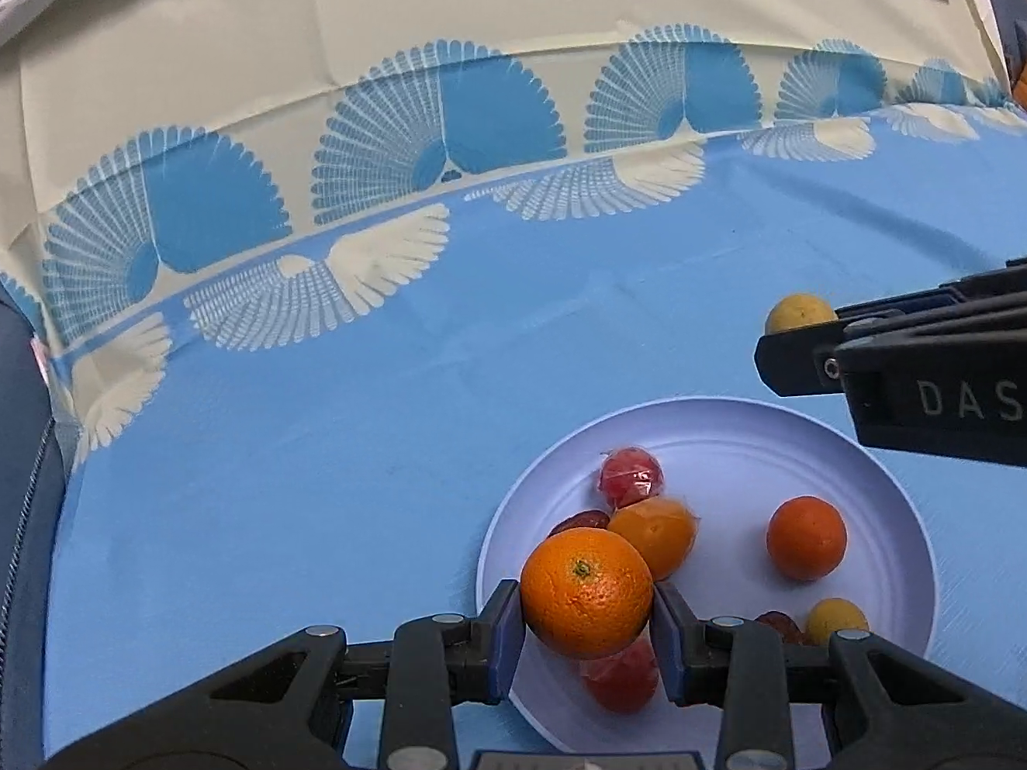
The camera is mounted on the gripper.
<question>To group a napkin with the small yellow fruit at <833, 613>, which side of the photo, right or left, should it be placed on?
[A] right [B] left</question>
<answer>A</answer>
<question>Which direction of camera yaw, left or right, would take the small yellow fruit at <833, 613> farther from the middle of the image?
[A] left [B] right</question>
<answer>A</answer>
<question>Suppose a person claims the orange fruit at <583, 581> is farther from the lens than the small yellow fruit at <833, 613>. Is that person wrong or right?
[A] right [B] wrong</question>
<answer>B</answer>
